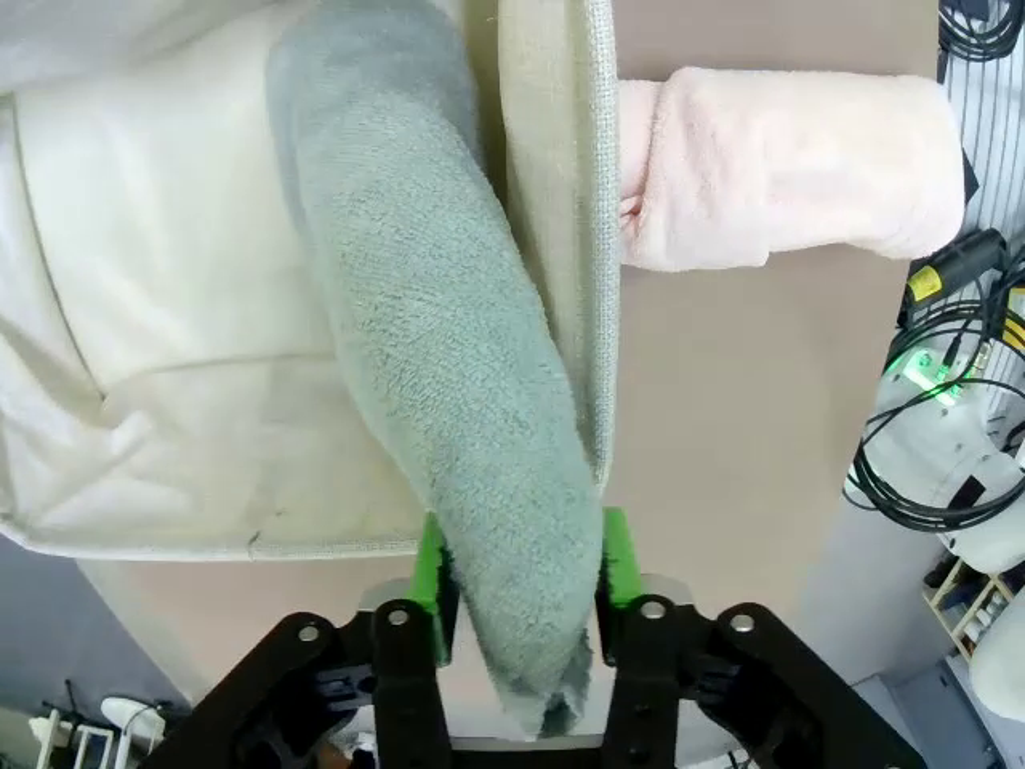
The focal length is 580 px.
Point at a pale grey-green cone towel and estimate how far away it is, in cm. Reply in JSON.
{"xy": [450, 364], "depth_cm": 12.8}
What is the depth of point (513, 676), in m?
0.115
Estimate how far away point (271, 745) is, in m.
0.080
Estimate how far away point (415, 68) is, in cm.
17.4
